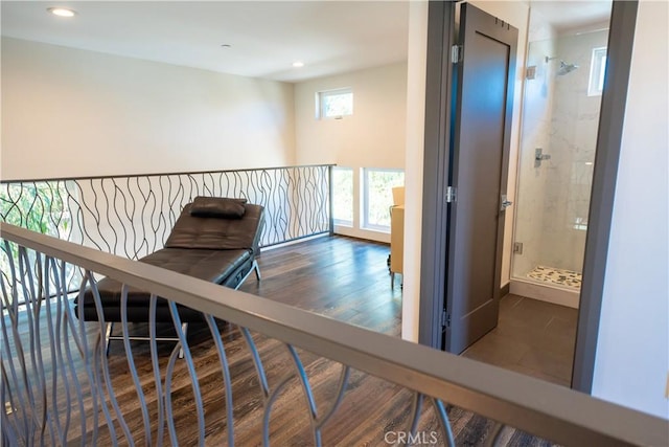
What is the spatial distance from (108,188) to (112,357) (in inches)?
99.0

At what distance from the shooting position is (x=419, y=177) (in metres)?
2.26

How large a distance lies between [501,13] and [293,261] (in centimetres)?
322

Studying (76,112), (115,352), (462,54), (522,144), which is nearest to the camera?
(462,54)

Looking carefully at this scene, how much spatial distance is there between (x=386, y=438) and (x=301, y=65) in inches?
172

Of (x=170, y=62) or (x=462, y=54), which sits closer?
(x=462, y=54)

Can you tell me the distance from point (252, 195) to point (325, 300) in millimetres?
2899

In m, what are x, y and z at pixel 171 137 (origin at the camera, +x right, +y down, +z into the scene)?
(-2.08, -1.10, 4.92)

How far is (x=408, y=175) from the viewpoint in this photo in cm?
229

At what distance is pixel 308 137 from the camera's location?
6242 mm

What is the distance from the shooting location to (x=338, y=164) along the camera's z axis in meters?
5.89

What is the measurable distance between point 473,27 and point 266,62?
3168mm

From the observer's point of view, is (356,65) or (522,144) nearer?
(522,144)

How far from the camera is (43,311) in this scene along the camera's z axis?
3.40 m

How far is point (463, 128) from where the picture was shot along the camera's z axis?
218 centimetres

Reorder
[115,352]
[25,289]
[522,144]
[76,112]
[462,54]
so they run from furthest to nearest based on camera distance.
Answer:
[76,112] > [522,144] > [115,352] > [462,54] > [25,289]

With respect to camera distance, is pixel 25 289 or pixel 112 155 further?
pixel 112 155

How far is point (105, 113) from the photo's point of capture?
430 cm

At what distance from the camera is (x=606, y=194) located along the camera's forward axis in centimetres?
162

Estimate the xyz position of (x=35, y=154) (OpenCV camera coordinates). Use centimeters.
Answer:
(-301, -69, 388)

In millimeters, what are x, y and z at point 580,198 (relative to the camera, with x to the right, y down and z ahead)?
(2406, -245, 3762)

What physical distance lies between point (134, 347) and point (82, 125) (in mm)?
2733

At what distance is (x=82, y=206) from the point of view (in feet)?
14.0
